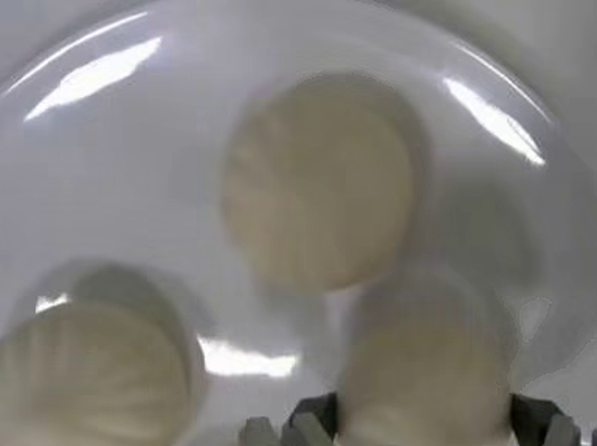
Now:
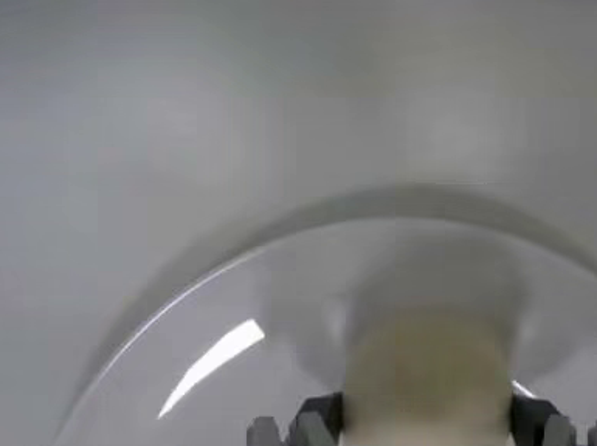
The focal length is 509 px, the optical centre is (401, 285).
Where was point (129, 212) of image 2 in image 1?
out of view
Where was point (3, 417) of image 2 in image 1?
out of view
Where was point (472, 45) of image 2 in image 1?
out of view
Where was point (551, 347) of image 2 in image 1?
[463, 161]
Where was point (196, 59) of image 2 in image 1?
out of view
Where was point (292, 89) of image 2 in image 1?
out of view
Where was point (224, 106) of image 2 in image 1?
out of view
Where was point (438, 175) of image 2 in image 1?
out of view
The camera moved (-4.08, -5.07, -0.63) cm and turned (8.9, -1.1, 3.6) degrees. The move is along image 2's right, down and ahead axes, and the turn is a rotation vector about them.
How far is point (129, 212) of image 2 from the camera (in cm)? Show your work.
Same point in image 1: out of view, so can't triangulate
Estimated depth ≈ 24.5 cm
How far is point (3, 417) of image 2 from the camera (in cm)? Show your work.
Same point in image 1: out of view, so can't triangulate
Estimated depth ≈ 23.6 cm
